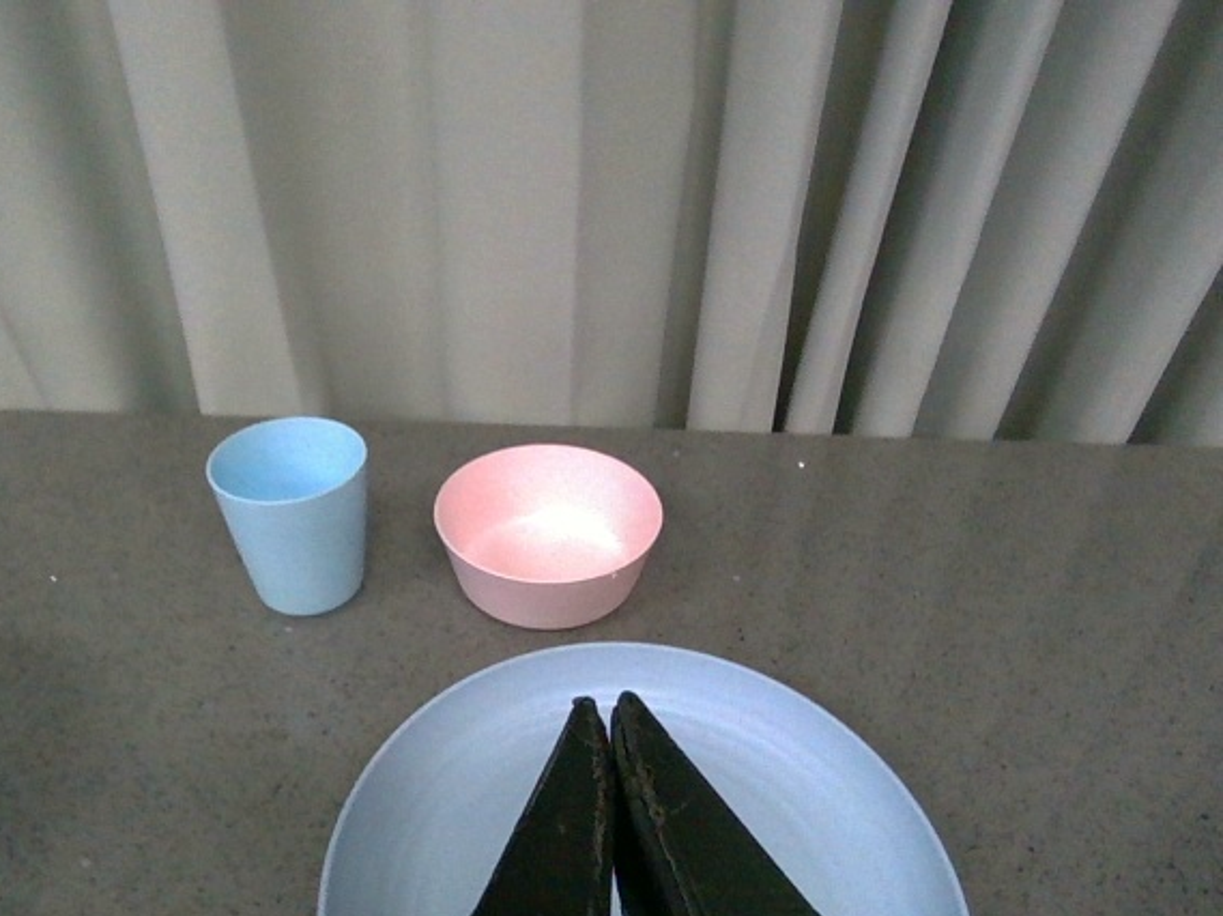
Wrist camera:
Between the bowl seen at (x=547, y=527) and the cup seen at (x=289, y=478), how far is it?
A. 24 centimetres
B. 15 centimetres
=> B. 15 centimetres
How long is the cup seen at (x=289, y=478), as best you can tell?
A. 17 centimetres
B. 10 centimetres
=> B. 10 centimetres
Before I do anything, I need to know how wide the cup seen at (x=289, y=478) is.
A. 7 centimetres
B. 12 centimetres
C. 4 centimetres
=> A. 7 centimetres
